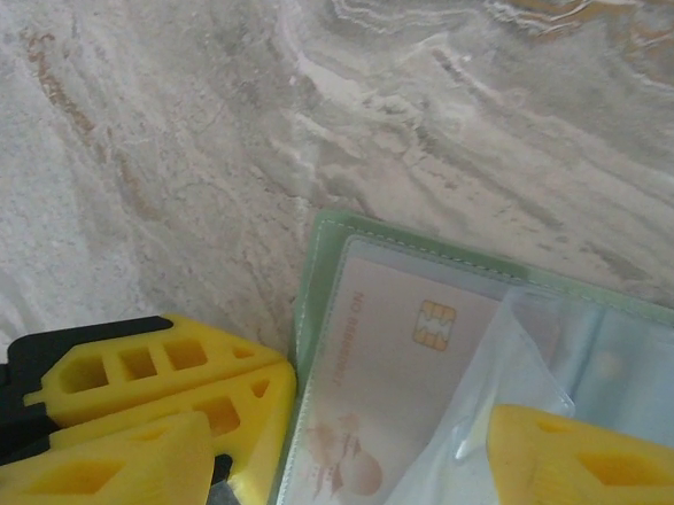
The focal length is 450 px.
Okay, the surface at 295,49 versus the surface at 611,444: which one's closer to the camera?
surface at 611,444
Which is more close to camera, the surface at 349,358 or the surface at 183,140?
surface at 349,358
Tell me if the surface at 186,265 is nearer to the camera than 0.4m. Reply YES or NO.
YES.
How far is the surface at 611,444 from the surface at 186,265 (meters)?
0.138
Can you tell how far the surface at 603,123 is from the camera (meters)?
0.100
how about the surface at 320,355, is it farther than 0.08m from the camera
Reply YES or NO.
YES.
